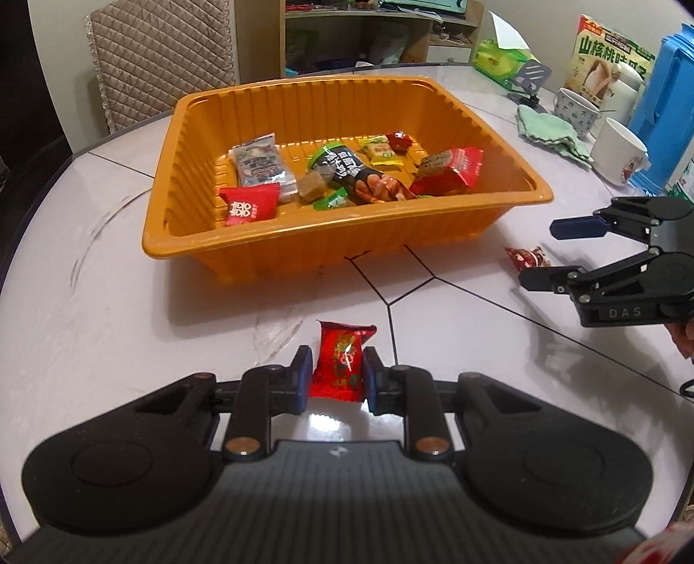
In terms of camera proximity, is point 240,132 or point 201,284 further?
point 240,132

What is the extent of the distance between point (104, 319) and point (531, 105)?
72.7 centimetres

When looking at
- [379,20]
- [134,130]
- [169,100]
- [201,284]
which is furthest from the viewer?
[379,20]

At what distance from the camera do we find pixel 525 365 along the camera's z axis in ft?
0.63

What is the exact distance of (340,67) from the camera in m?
1.06

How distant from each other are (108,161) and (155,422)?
383 mm

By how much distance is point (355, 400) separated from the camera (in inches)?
5.53

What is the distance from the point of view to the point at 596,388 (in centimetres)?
18.0

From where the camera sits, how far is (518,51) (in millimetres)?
470

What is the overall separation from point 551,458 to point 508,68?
2.367ft

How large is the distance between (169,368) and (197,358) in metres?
0.02

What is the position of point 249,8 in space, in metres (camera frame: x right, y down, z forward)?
(-0.296, -0.880, 0.770)

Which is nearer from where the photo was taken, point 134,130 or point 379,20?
point 134,130

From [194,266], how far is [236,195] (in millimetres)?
61

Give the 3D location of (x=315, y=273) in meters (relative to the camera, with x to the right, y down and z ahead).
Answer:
(-0.017, 0.000, 0.227)

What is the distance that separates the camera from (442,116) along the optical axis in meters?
0.29

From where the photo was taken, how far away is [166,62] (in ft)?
2.32

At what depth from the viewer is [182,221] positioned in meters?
0.18

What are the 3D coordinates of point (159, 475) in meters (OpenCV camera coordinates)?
(-0.034, 0.038, 0.045)

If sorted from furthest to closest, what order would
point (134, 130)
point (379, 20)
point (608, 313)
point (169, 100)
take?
point (379, 20) > point (169, 100) > point (134, 130) > point (608, 313)

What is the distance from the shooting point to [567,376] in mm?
187

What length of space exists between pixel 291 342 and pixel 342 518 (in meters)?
0.16

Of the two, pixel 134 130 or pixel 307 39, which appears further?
pixel 307 39
